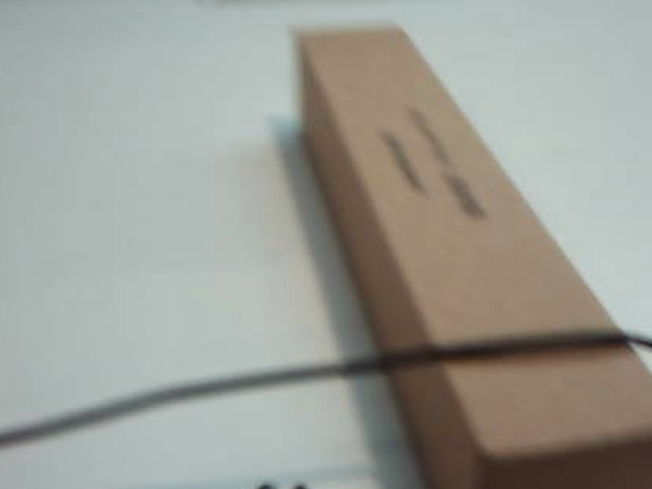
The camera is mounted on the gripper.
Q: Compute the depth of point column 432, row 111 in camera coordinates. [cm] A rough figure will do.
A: Somewhere near 34 centimetres.
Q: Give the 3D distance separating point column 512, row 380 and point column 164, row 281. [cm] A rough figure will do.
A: roughly 18 centimetres
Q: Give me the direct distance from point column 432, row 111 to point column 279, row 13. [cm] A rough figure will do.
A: About 30 centimetres.
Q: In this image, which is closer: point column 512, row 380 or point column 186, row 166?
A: The nearer one is point column 512, row 380.
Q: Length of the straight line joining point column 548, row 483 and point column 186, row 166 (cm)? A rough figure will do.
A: Somewhere around 28 centimetres.
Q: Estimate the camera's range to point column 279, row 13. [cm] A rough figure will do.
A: That's 60 centimetres.
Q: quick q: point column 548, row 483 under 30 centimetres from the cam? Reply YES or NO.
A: YES
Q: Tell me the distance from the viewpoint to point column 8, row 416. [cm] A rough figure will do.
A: Approximately 28 centimetres.
